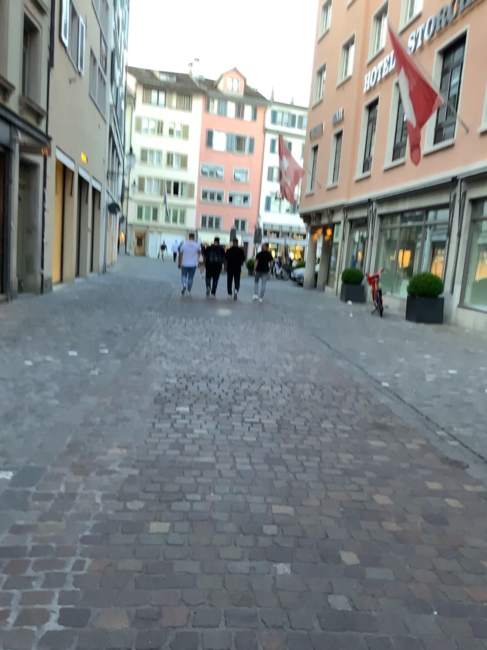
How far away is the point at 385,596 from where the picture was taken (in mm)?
2006

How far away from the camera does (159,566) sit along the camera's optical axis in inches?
83.0

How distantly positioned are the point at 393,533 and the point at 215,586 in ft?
3.03

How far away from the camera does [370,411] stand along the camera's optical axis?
461 centimetres

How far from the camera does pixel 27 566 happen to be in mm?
2059

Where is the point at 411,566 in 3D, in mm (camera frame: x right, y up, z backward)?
(693, -1021, -2219)

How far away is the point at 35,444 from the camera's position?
337 cm

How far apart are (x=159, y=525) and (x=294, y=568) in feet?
2.11

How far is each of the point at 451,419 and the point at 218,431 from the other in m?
2.06

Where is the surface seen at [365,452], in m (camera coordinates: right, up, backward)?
(0.81, -0.89, -3.58)

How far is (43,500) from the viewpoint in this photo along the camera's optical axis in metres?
2.62

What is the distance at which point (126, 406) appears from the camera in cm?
424

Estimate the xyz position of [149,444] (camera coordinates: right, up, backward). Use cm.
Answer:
(-59, -81, -345)

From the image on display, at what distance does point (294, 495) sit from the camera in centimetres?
282

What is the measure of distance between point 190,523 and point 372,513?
91 centimetres

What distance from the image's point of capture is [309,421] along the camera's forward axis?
415 cm
